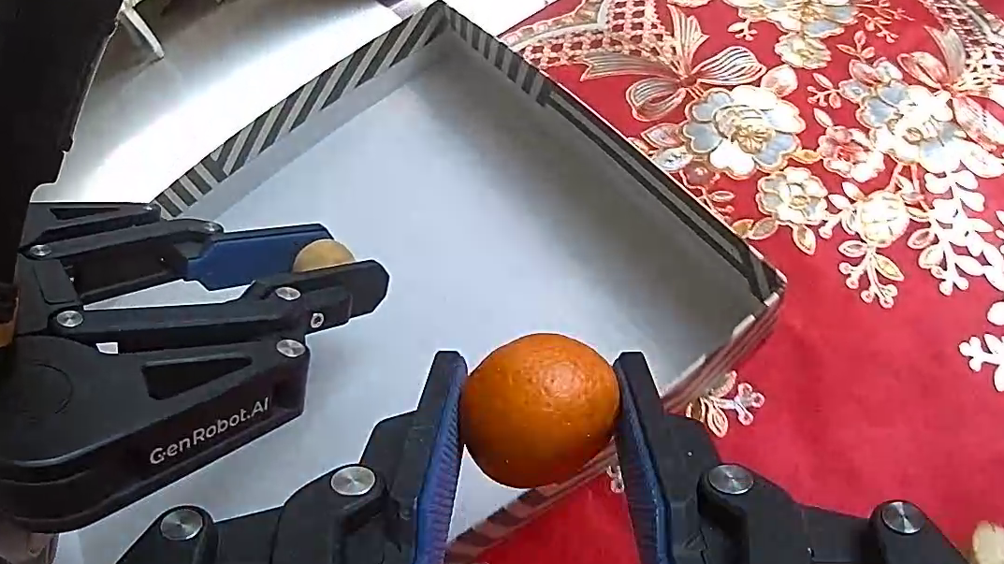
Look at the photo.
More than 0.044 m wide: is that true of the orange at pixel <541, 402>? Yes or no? No
